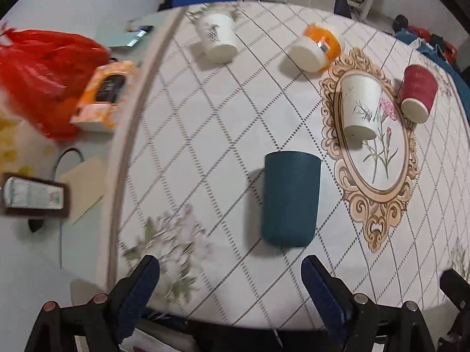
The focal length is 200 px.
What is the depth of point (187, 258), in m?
0.279
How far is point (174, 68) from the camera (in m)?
0.311
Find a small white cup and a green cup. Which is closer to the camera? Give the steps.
Small white cup: at (215, 32), depth ~ 24.7 cm
Green cup: at (292, 174), depth ~ 20.9 cm
Compare the depths: 20.9 < 24.7
Closer: green cup
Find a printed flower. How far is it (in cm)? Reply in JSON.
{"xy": [387, 106], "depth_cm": 26.2}
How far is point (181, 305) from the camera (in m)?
0.273
